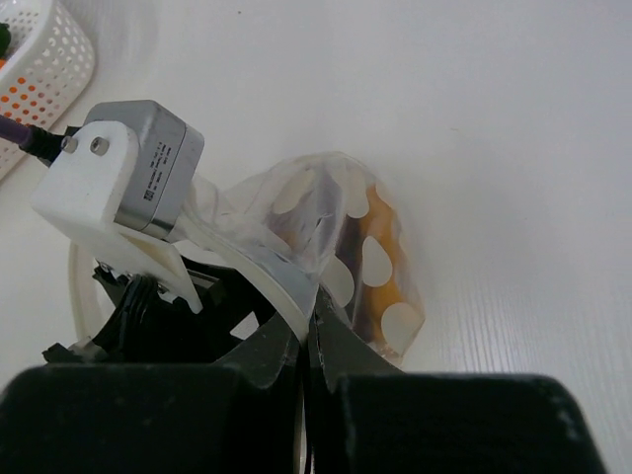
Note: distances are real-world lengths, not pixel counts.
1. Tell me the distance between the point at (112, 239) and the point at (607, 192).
~13.3 in
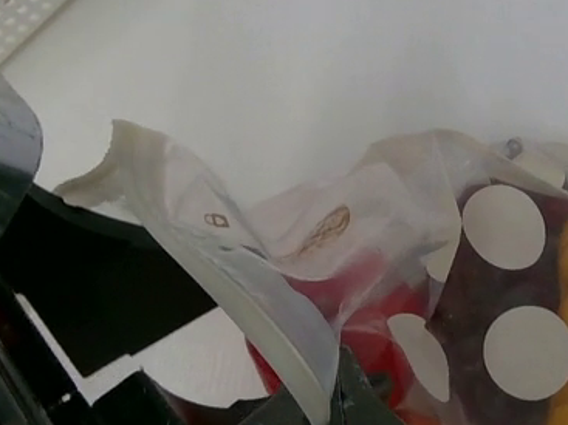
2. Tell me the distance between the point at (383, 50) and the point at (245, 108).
~3.4 in
